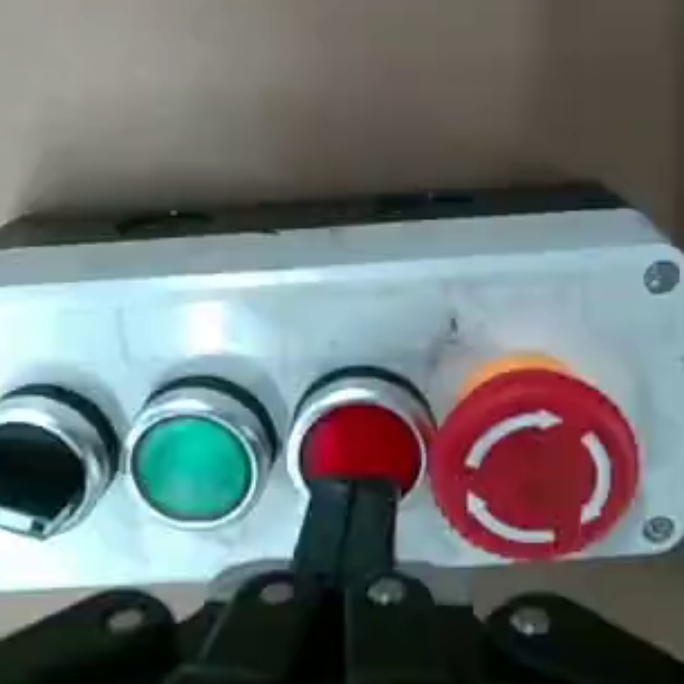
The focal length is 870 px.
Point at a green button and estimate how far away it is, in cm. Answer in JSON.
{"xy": [189, 463], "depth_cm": 17.0}
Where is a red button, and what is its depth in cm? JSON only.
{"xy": [532, 454], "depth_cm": 15.8}
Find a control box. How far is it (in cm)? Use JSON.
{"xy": [115, 395], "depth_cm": 17.9}
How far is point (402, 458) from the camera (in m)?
0.169
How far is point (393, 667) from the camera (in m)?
0.090
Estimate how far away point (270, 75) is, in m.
0.228
